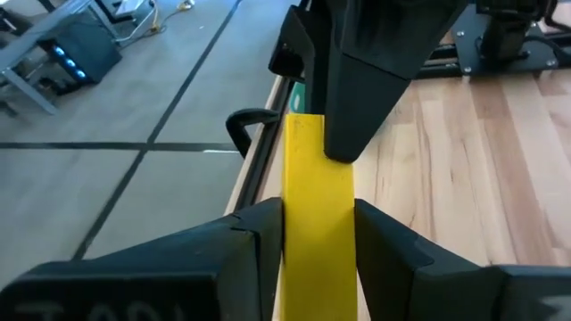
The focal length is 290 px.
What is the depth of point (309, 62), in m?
0.13
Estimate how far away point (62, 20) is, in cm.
274.6
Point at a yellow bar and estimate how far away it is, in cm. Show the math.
Position in the image: (319, 270)
Edges: (285, 217), (352, 217)
Size in the image = 352 - 285 = 67 px
Physical size: about 2.3 cm
Distance from the camera = focal length * physical size / size in the image = 290 * 2.3 / 67 = 10.0 cm
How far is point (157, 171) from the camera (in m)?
1.86
